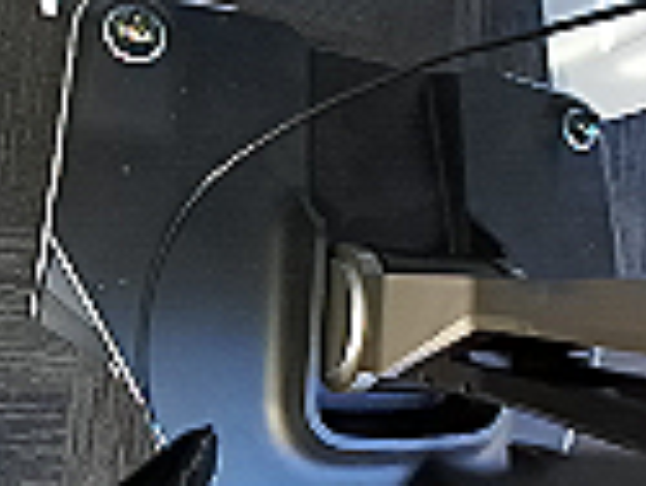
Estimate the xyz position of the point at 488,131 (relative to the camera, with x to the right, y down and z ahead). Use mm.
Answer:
(192, -130, 572)

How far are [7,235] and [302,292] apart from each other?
17.67 inches

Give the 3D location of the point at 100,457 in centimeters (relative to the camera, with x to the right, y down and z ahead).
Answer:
(-31.5, 30.5, 61.8)

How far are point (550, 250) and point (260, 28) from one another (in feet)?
1.352

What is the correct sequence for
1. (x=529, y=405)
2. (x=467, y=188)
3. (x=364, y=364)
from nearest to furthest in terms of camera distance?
(x=529, y=405), (x=364, y=364), (x=467, y=188)

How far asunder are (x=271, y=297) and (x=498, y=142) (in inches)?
13.54

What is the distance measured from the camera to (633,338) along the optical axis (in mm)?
207

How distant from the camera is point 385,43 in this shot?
2.778 ft

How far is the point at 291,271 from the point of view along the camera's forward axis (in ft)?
1.347

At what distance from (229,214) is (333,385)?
0.571ft

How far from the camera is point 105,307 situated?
35.5cm

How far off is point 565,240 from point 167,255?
46.8cm

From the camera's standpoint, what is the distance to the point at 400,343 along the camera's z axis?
32.0 cm

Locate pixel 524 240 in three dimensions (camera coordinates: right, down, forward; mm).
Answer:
(229, -2, 560)

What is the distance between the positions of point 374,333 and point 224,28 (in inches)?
12.86

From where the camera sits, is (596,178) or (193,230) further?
(596,178)

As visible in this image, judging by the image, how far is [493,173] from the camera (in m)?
0.561

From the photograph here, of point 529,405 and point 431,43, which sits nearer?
point 529,405

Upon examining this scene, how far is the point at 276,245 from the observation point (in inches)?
16.64

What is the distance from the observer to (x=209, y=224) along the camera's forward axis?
0.405m

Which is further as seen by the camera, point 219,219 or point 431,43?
point 431,43

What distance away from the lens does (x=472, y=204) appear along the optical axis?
53.7cm

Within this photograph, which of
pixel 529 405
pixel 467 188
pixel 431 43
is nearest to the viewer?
pixel 529 405
